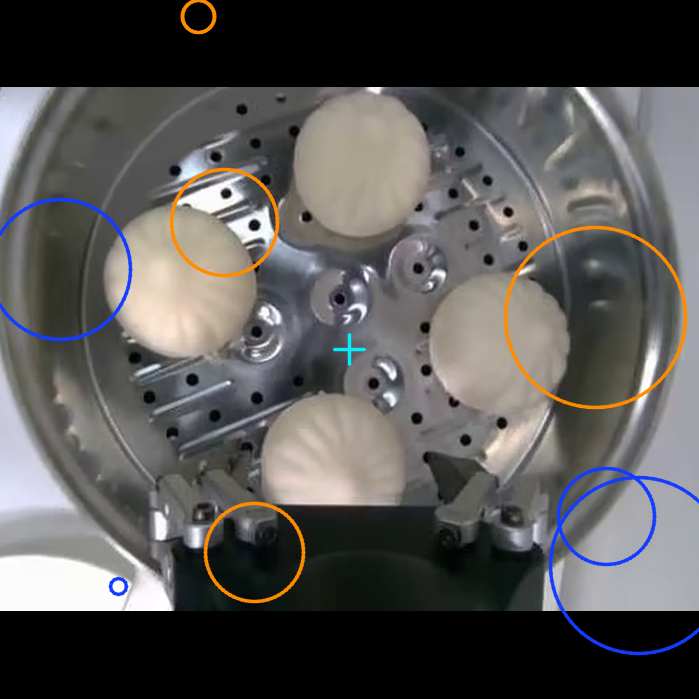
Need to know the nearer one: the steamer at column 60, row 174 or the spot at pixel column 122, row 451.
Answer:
steamer at column 60, row 174
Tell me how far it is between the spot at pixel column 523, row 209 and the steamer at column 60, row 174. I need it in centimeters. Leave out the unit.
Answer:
24.9
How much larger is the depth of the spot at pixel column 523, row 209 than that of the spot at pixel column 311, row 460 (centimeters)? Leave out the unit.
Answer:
4.9
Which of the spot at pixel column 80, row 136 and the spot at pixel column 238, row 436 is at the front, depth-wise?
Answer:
spot at pixel column 80, row 136
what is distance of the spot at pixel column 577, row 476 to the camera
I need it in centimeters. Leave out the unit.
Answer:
20.6
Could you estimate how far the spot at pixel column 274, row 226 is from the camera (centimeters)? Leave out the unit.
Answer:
26.8
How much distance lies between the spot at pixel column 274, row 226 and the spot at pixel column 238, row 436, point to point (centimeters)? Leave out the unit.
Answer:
12.2
